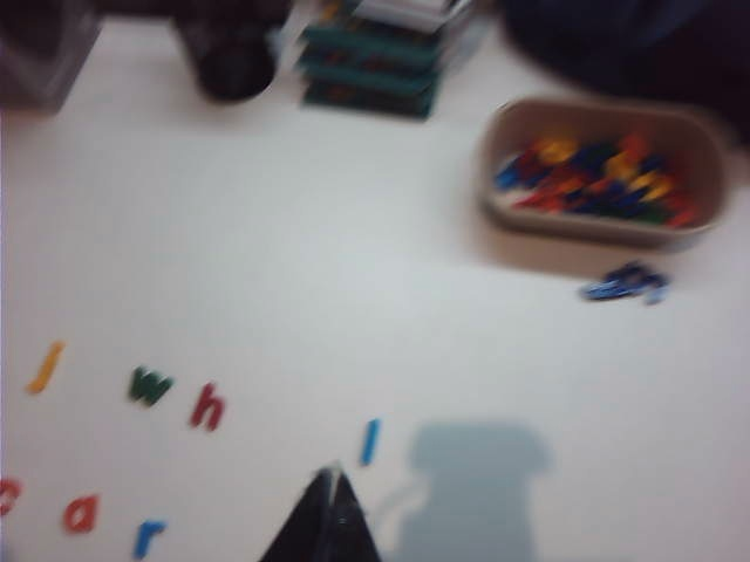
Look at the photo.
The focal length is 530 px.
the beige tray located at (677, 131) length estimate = 18.6 centimeters
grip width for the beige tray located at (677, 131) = 11.4 centimeters
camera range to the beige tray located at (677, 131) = 43.3 centimeters
